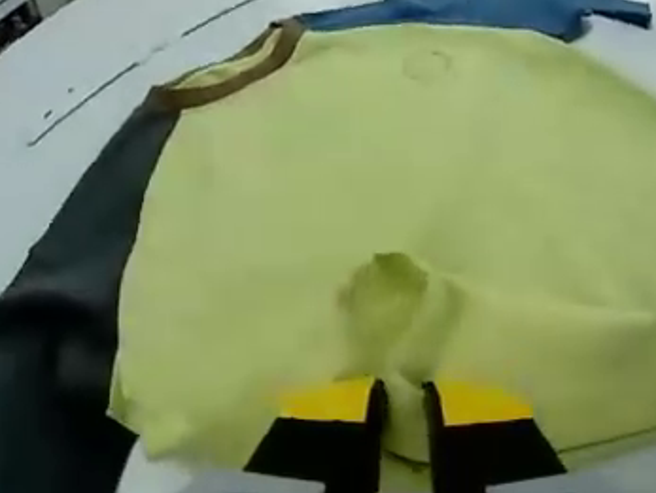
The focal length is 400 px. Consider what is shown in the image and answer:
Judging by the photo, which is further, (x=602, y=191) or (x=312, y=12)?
(x=312, y=12)

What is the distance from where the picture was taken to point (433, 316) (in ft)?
0.450

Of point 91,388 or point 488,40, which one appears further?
point 488,40

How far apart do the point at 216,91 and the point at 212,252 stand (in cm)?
12.8

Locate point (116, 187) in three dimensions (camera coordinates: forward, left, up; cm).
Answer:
(20.9, 12.6, 3.1)

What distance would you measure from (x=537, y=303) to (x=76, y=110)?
1.215 feet

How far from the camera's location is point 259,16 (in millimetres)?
328

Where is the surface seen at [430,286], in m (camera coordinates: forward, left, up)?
(0.143, -0.037, -0.015)

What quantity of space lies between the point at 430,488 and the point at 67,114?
376 mm

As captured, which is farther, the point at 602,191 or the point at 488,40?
the point at 488,40

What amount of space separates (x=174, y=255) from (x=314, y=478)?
0.131 meters

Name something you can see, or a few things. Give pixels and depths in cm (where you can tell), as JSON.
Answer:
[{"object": "collar", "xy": [231, 72], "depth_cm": 25.4}, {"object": "dark grey sleeve", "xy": [61, 337]}, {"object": "yellow shirt", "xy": [477, 204], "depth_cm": 16.5}]

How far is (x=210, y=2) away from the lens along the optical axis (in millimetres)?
376

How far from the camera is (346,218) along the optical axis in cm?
17.1

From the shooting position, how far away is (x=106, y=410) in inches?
5.16

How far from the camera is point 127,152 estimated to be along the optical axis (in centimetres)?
22.7

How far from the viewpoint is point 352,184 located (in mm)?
182

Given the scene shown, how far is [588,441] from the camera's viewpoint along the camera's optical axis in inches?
4.08
